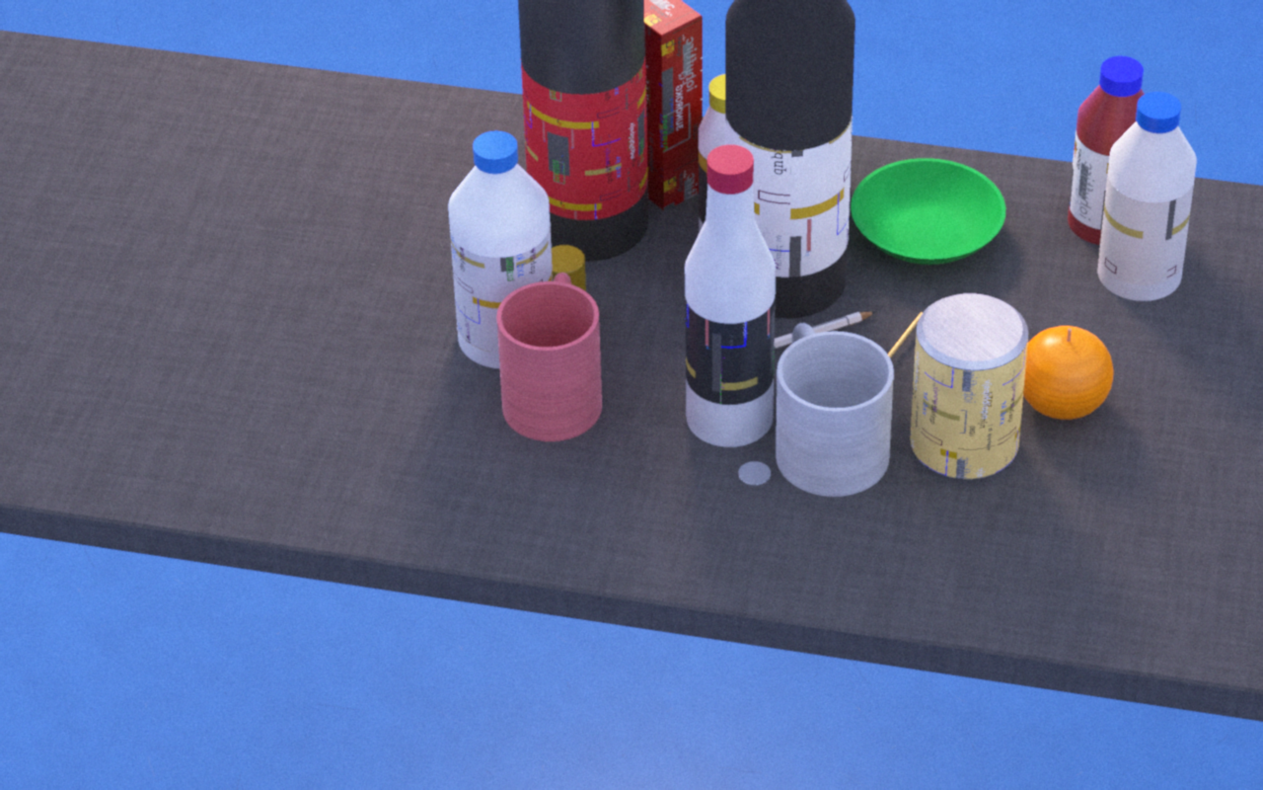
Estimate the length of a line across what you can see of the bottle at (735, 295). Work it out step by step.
Actual size ≈ 5.9 cm
Edges: (685, 295), (774, 295)
Apparent size = 774 - 685 = 89 px
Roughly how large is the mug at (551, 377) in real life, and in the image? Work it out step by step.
Actual size ≈ 10.9 cm
Edges: (545, 281), (555, 440)
Apparent size = √((555 - 545)² + (440 - 281)²) = 159 px
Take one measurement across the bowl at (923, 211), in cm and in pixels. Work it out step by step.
Actual size ≈ 11.1 cm
Edges: (852, 211), (1004, 211)
Apparent size = 1004 - 852 = 152 px
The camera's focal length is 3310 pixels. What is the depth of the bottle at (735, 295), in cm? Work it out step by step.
Distance from the camera = focal length × actual size / apparent size = 3310 × 5.9 / 89 = 219.4 cm
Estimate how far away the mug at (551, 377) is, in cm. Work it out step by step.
Distance from the camera = focal length × actual size / apparent size = 3310 × 10.9 / 159 = 226.9 cm
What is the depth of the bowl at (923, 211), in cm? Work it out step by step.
Distance from the camera = focal length × actual size / apparent size = 3310 × 11.1 / 152 = 241.7 cm
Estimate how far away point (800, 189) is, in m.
2.29
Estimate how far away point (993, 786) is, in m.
2.84
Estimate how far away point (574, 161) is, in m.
2.35
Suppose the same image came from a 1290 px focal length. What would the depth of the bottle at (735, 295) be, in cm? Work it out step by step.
Distance from the camera = focal length × actual size / apparent size = 1290 × 5.9 / 89 = 85.5 cm
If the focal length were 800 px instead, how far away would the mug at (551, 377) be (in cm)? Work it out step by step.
Distance from the camera = focal length × actual size / apparent size = 800 × 10.9 / 159 = 54.8 cm
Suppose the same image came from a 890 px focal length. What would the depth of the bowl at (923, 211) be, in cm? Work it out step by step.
Distance from the camera = focal length × actual size / apparent size = 890 × 11.1 / 152 = 65.0 cm
